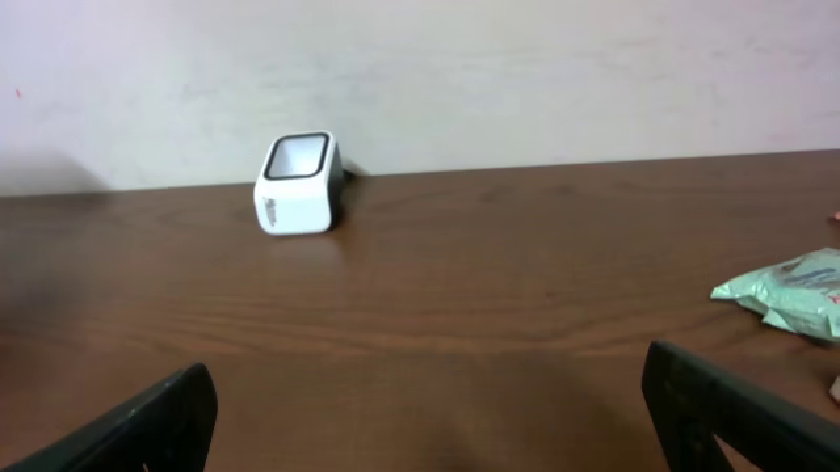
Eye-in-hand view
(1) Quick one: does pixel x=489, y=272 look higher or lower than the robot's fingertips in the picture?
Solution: Higher.
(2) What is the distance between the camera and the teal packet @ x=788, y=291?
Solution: 11.6 inches.
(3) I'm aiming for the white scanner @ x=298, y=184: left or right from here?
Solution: Left.
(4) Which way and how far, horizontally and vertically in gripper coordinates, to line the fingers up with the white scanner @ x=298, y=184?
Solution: Left by 5.3 inches, down by 3.0 inches.
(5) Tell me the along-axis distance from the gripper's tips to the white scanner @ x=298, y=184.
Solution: 15.0 inches.
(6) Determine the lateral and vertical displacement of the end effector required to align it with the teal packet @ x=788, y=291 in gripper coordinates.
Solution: Right by 10.1 inches, down by 3.4 inches.
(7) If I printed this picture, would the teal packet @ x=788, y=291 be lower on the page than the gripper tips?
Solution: No.
